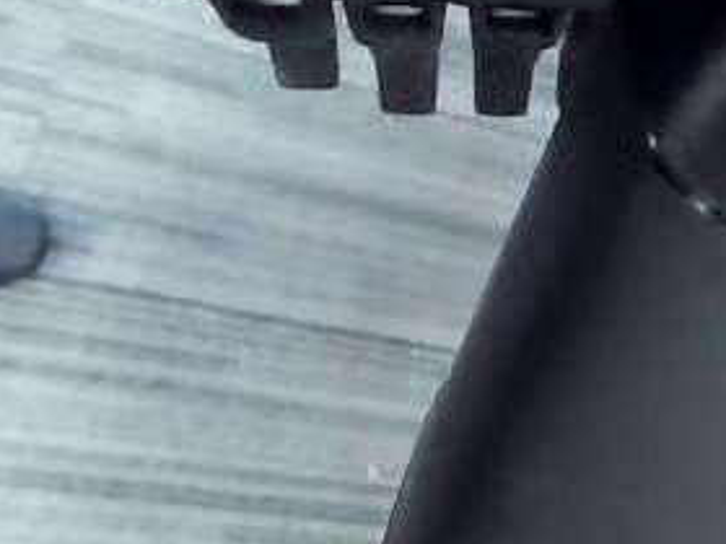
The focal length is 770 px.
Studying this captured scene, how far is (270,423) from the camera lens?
59.6 cm

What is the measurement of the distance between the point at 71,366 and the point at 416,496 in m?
0.56

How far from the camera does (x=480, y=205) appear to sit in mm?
619

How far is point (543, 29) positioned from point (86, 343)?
1.754ft

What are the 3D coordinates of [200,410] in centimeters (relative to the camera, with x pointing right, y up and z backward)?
(-11.0, -9.6, -59.1)

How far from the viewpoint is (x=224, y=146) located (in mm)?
600

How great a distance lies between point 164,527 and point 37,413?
0.11m

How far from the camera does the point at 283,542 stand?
593 millimetres

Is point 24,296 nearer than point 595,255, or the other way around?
point 595,255

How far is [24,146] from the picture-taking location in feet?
1.93

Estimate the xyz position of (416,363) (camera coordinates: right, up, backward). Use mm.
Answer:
(41, -70, -608)

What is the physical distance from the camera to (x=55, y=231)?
1.927ft

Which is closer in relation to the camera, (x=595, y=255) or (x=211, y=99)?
(x=595, y=255)

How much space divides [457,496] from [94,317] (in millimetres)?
561

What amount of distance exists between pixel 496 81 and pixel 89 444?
0.52m

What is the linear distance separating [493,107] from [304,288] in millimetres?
470

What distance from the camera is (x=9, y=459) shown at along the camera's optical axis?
579mm

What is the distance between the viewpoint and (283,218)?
60.2 cm

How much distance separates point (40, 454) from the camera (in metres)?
0.58

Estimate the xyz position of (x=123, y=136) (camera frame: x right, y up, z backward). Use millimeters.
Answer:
(-166, 98, -593)

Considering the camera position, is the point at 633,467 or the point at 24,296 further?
the point at 24,296
